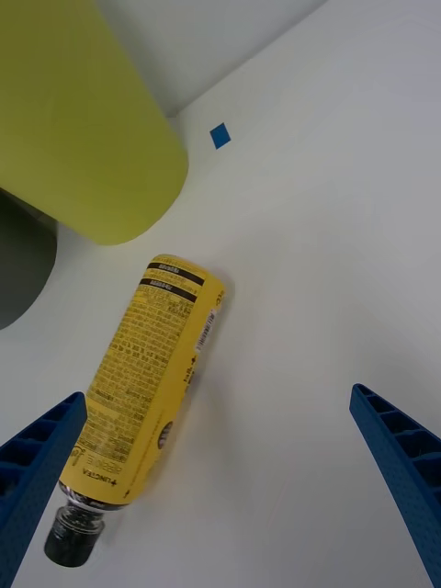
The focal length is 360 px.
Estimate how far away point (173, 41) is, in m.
0.420
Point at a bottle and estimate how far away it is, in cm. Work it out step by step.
Pixel: (140, 387)
Edge pixels: (64, 565), (190, 263)
Apparent span = √((190 − 64)² + (565 − 263)²) = 327 px
Actual span ≈ 20.4 cm
Depth = focal length × actual span / apparent span = 360 × 20.4 / 327 = 22.5 cm
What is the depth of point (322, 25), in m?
0.407
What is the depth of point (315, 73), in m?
0.375
